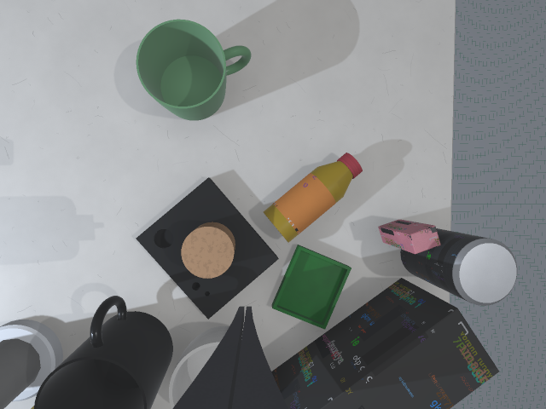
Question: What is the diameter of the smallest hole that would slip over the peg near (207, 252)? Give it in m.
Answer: 0.054

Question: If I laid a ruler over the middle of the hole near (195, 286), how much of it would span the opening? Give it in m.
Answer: 0.010

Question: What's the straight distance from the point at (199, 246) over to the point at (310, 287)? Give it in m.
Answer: 0.160

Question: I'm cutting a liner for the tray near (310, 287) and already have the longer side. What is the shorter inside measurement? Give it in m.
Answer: 0.064

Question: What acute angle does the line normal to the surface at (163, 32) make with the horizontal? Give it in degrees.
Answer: 2

